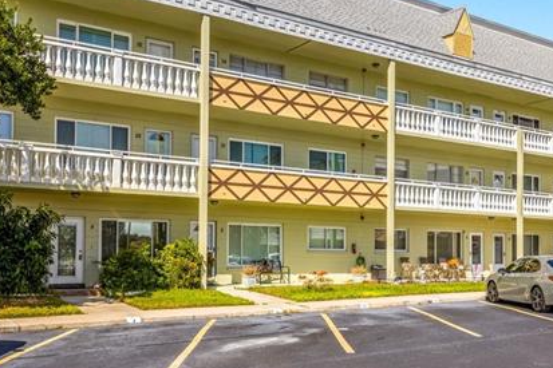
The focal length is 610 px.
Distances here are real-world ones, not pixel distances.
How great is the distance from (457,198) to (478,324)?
44.4 feet

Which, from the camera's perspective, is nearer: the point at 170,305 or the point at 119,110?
the point at 170,305

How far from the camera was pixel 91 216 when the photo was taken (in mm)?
21229

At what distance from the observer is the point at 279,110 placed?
22.9m

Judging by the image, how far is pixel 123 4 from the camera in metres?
21.4

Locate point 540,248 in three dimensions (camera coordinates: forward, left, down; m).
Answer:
(32.10, -14.19, 3.48)

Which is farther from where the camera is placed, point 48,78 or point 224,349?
point 48,78

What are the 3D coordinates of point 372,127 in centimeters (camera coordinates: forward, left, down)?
(2506, -397, -224)

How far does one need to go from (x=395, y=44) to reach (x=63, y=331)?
18.0 meters

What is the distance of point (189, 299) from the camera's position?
17953mm

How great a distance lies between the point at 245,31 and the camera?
23436mm

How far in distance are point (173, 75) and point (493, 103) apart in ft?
59.3

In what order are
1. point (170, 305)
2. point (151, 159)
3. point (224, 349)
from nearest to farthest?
point (224, 349) < point (170, 305) < point (151, 159)

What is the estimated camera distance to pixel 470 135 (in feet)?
91.4

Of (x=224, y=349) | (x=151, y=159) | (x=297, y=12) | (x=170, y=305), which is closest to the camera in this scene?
(x=224, y=349)

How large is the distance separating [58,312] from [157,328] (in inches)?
117

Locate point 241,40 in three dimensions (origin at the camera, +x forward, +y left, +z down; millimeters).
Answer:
(24359, 1300, -5484)

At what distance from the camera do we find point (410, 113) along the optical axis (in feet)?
86.3

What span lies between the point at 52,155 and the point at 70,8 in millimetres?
5780

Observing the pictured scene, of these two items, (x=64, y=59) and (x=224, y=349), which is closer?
(x=224, y=349)

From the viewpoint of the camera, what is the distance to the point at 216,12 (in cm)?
2195

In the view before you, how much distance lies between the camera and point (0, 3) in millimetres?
16158

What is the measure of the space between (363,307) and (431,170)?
12.7 meters
